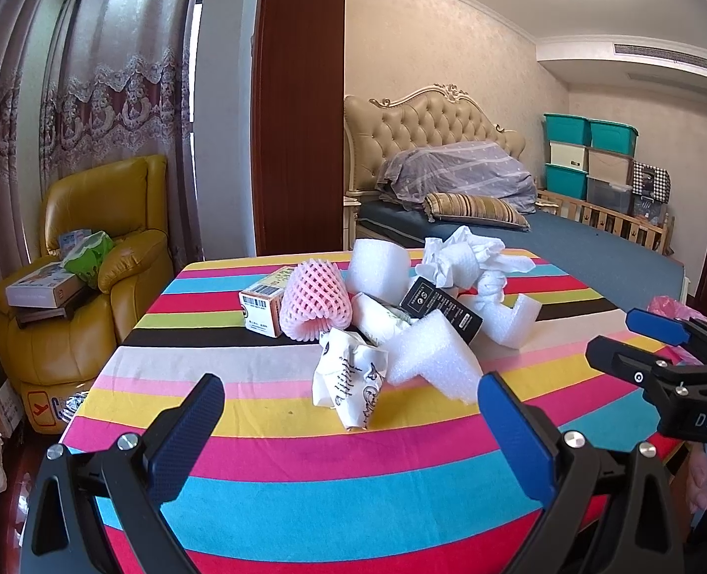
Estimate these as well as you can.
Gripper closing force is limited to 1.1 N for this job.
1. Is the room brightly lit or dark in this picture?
Fairly brightly lit
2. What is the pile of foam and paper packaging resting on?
A table with a striped cloth
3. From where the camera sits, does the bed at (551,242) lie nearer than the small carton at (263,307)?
No
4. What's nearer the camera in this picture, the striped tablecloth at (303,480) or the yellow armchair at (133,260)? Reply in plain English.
Closer: the striped tablecloth
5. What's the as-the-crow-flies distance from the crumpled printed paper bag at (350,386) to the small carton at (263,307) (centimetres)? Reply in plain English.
~16.9 cm
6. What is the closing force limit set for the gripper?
1.1 N
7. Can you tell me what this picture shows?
Robot gripper jaws face a table with a colorful striped cloth and a pile of packaging materials and small boxes, with a bed and a yellow armchair behind it.
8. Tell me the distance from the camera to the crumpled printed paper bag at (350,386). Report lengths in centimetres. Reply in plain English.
About 23.0 cm from the camera.
